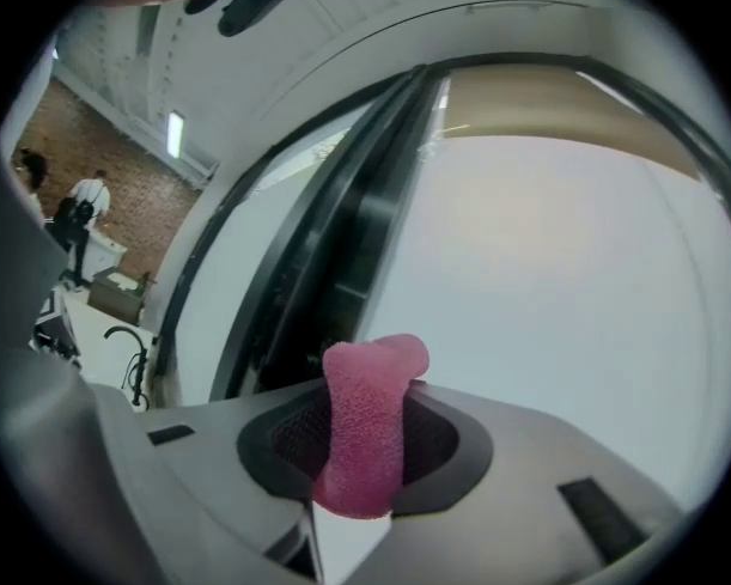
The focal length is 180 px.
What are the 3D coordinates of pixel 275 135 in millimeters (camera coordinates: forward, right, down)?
(1274, -850, -1472)

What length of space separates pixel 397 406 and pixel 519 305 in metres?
0.14

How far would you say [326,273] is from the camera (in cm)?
23.1

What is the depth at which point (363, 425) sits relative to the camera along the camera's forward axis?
80 millimetres

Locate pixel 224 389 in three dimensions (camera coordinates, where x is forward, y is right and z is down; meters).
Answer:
(0.187, -0.184, 0.128)

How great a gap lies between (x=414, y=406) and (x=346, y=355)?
0.04 m

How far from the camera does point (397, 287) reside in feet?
0.66

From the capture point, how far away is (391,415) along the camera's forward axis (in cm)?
8.4

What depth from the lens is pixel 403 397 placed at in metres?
0.09

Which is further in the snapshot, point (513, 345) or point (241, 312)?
point (241, 312)

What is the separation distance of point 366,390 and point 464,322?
0.12m

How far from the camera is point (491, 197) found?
7.57 inches

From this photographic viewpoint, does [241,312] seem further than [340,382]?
Yes

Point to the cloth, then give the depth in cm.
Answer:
[366, 424], 8.0 cm

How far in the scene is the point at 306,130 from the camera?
113.9 cm

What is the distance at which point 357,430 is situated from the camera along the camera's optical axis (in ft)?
0.26

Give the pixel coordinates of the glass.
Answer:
(558, 250)

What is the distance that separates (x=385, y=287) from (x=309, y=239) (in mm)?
119

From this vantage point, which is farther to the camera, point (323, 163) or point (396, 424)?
point (323, 163)
